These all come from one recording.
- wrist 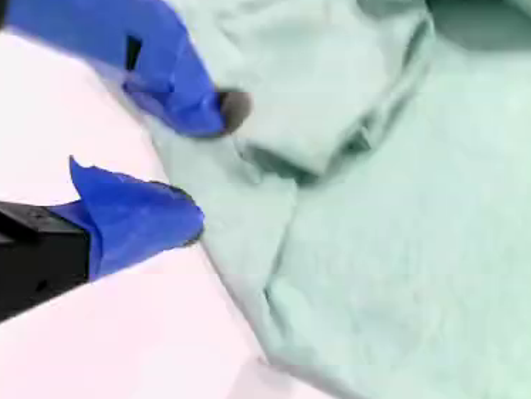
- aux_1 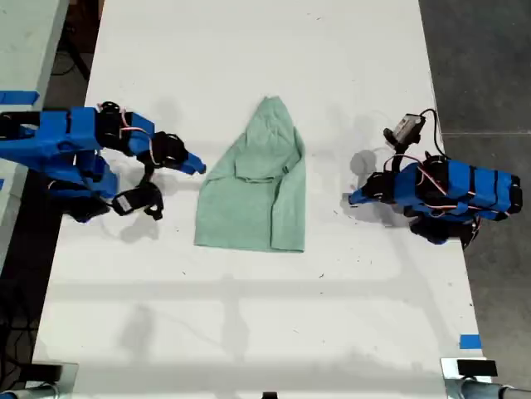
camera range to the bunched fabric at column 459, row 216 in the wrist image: 20 cm
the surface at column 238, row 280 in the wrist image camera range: 21 cm
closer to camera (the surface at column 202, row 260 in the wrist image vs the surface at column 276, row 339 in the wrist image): the surface at column 276, row 339 in the wrist image
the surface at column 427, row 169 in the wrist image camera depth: 22 cm
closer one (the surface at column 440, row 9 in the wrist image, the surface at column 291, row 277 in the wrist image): the surface at column 291, row 277 in the wrist image
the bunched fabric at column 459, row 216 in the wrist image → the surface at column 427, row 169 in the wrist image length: 3 cm
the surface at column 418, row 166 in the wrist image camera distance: 22 cm
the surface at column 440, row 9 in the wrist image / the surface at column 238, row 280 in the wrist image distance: 18 cm
